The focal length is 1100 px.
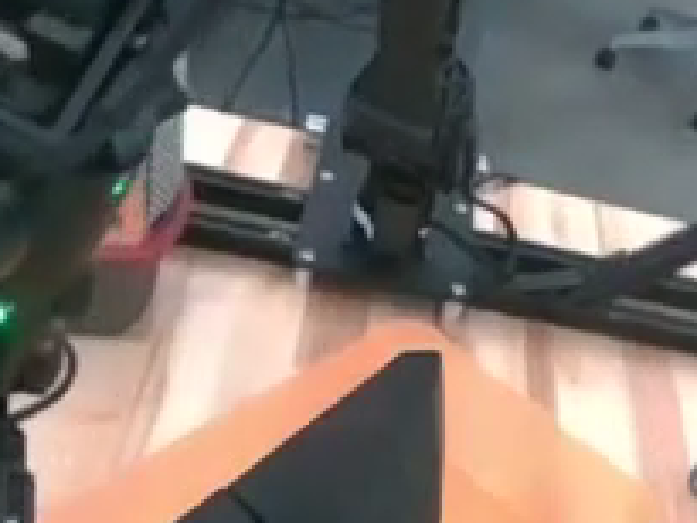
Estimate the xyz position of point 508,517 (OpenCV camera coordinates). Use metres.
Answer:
(0.095, 0.150, 0.645)

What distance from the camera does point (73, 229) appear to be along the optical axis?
1.206ft

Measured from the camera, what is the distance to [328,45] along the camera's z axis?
2768 millimetres

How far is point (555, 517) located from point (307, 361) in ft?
0.623

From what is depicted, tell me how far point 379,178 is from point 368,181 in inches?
0.40

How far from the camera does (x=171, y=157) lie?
26.77 inches

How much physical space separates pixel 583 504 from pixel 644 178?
216.2 centimetres

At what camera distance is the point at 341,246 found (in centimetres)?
79.8

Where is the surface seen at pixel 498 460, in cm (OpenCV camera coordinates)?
(9.1, 11.8, 65.8)

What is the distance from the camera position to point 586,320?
802mm

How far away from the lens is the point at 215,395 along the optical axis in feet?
2.253

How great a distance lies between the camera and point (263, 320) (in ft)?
2.461

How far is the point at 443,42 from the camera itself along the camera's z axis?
25.92 inches

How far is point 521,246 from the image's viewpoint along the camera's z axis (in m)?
0.839

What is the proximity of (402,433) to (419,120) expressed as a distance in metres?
0.637

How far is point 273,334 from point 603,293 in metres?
0.244

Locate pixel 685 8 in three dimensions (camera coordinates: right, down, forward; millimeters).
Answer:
(1181, -888, 3699)

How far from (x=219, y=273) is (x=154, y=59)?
1.473 ft
